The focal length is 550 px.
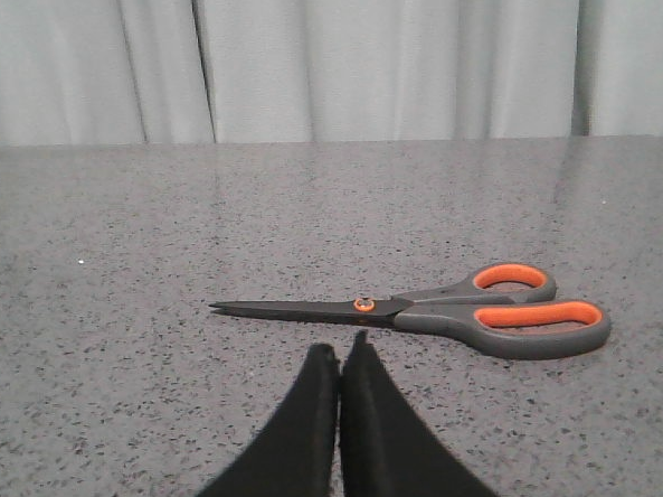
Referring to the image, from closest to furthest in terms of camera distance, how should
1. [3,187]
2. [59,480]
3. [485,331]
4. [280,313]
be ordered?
[59,480] < [485,331] < [280,313] < [3,187]

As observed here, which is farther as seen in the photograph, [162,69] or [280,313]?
[162,69]

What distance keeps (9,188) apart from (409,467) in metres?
0.49

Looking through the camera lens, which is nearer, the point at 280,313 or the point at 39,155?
the point at 280,313

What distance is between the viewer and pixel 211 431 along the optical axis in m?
0.22

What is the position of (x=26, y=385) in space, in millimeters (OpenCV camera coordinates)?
(-132, 59, 246)

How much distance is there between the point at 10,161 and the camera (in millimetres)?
532

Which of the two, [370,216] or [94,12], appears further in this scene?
[94,12]

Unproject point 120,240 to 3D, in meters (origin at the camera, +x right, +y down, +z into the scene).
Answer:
(-0.144, -0.006, 0.379)

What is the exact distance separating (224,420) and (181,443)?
0.060 feet

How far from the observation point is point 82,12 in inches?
20.44

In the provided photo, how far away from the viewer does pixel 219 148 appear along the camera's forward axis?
1.883ft

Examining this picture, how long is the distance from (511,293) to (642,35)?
0.43 meters

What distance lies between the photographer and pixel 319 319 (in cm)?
28.8

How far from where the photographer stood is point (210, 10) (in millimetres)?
525

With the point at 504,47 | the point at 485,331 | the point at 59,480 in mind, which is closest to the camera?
the point at 59,480

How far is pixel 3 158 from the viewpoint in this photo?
21.38 inches

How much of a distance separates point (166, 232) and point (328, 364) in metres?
0.31

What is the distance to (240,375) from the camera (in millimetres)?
251

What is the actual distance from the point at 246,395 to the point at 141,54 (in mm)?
431

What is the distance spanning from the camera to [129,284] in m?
0.32

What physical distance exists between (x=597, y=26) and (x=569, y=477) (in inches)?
20.56

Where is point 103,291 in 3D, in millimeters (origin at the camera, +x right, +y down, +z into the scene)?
(-129, 24, 317)
